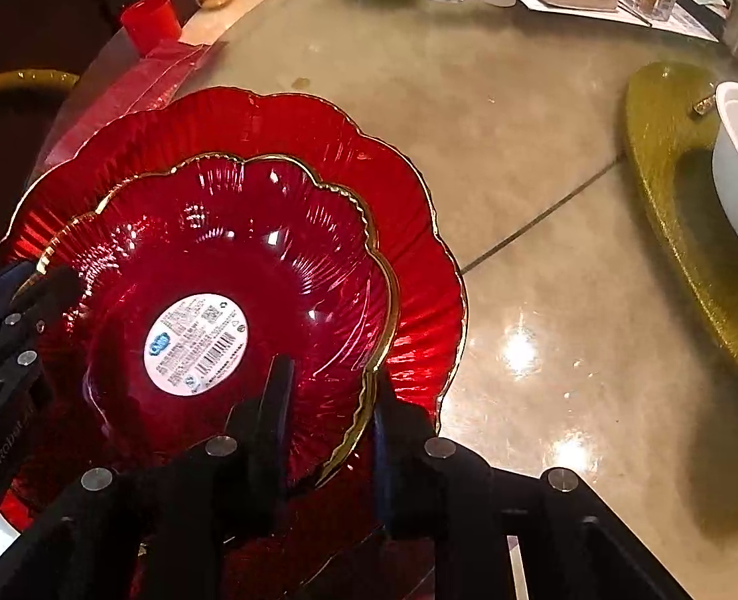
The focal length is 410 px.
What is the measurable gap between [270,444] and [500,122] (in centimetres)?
24.7

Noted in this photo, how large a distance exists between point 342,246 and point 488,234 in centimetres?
10.2

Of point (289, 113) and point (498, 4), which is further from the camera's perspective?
point (498, 4)

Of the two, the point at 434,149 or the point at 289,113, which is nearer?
the point at 289,113

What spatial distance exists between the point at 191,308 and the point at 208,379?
0.104 ft

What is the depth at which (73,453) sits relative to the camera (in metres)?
0.12

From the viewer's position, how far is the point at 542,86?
0.26 m

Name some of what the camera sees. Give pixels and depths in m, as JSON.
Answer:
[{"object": "larger red plate", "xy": [419, 212], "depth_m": 0.132}, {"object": "worktop", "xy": [531, 159], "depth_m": 0.235}]

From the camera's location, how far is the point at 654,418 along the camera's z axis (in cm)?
17.4

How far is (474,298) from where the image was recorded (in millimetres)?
202

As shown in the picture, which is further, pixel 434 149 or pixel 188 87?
pixel 188 87

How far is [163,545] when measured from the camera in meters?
0.05

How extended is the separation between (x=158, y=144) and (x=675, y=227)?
0.939 ft

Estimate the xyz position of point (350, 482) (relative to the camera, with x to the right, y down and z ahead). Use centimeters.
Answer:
(-0.4, 5.2, 10.8)

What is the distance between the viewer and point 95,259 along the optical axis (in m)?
0.16

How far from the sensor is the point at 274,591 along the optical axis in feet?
0.28

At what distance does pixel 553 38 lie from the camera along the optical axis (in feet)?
0.94

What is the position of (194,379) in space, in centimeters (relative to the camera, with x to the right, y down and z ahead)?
(-6.8, 3.3, 15.0)
